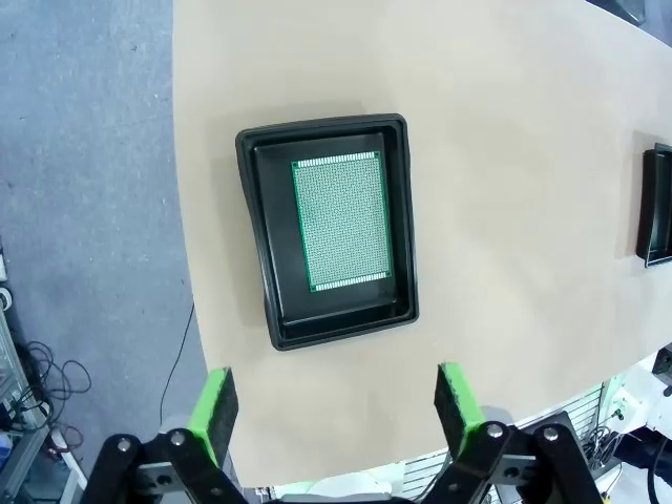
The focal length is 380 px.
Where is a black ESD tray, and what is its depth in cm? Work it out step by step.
Location: (305, 317)
Endpoints: (319, 120), (347, 336)
Size in the image = sqrt((347 - 319)^2 + (336 - 120)^2) = 218 px
Physical size ≈ 19.0 cm
Depth = focal length * physical size / size in the image = 380 * 19.0 / 218 = 33.1 cm
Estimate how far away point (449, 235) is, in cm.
37.0
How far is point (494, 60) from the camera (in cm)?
33.3
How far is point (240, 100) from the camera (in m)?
0.292
